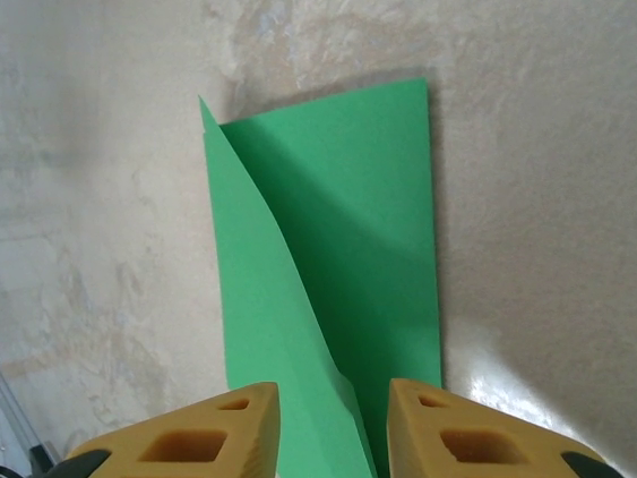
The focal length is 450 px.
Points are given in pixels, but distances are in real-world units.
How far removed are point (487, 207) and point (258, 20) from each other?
92 mm

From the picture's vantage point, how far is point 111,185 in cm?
23.8

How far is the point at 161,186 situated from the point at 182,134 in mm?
31

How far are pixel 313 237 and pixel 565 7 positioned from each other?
0.081 metres

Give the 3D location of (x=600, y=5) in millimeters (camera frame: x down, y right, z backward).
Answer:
(-41, 49, -76)

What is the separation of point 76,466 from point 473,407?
62 millimetres

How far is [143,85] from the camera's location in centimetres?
19.6

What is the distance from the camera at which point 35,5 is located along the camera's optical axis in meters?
0.277

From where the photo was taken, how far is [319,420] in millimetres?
141

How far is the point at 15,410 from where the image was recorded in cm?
53.4

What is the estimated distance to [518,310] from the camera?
0.094 metres

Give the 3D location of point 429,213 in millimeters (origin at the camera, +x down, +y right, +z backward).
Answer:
(-6, 26, -104)

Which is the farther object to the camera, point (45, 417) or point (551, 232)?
point (45, 417)

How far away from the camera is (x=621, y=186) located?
0.255ft

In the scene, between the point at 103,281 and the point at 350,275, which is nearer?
the point at 350,275

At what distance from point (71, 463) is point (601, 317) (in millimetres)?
92

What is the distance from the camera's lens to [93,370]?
1.014 ft

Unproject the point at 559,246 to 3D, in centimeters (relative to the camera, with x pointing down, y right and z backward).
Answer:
(0.1, 4.8, -8.7)

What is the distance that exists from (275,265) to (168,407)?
132 mm

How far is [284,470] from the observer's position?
16.1cm

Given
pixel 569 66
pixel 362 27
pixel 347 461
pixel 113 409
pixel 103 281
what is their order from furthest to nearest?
pixel 113 409 → pixel 103 281 → pixel 347 461 → pixel 362 27 → pixel 569 66

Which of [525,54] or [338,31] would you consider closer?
[525,54]

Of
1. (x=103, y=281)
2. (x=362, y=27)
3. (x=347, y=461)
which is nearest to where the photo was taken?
(x=362, y=27)
